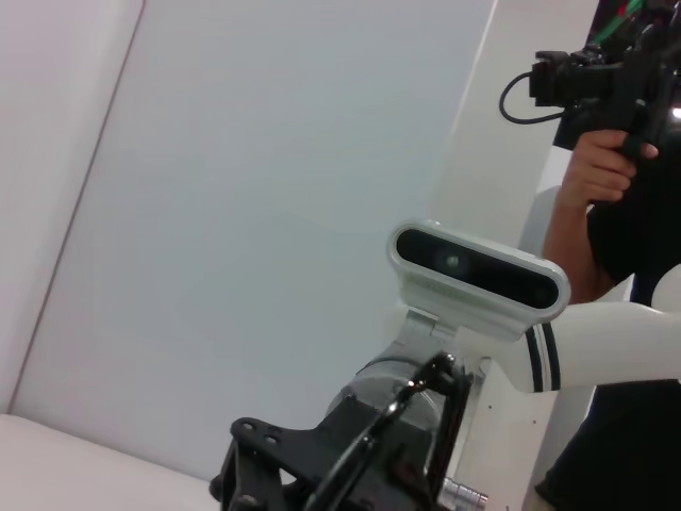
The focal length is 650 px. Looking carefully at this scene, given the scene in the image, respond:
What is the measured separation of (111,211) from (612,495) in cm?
69.5

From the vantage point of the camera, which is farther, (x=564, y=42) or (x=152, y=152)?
(x=564, y=42)

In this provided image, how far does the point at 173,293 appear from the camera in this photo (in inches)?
27.32

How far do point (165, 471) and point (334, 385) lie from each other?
0.20 m

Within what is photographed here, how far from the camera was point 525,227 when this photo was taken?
1.79m

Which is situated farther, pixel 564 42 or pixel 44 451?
pixel 564 42

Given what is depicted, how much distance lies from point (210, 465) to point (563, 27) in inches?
60.10

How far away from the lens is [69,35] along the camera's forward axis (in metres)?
0.58

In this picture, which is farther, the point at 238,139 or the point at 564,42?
the point at 564,42

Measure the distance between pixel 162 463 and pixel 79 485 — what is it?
0.12 meters

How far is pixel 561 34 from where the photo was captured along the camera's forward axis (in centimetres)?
173.8

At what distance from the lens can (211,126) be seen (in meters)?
0.69

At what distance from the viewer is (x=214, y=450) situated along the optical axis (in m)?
0.70

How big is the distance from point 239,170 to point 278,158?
4.3 cm

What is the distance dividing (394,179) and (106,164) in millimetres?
304

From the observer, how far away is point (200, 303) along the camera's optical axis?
694mm

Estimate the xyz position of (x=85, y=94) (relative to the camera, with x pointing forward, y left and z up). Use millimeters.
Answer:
(638, 241, 160)

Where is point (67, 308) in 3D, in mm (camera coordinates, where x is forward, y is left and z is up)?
(693, 282, -53)

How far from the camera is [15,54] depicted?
1.697ft

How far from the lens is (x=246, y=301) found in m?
0.69

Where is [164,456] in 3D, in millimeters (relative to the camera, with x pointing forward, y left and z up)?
(699, 181, -212)
